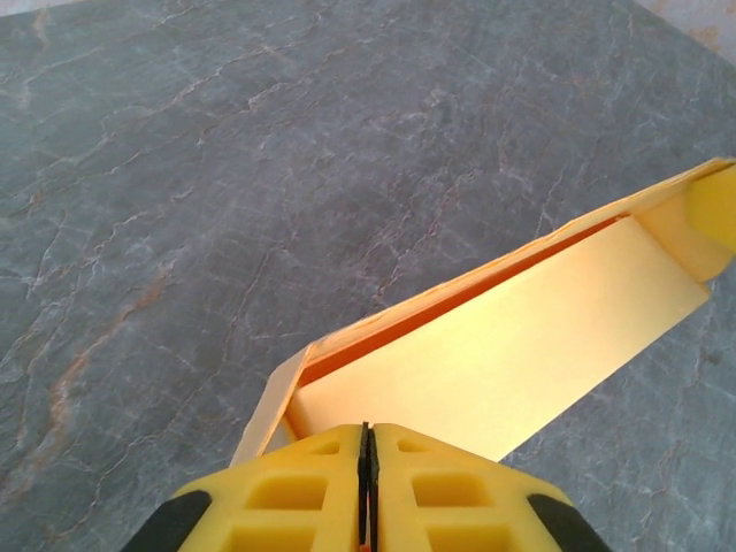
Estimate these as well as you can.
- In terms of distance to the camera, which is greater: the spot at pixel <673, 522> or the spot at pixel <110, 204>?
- the spot at pixel <110, 204>
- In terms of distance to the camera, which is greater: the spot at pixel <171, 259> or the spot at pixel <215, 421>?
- the spot at pixel <171, 259>
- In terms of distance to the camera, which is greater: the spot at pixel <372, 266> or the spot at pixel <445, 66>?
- the spot at pixel <445, 66>
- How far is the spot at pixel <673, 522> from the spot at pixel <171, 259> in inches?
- 11.2 inches
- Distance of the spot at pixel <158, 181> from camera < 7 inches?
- nope
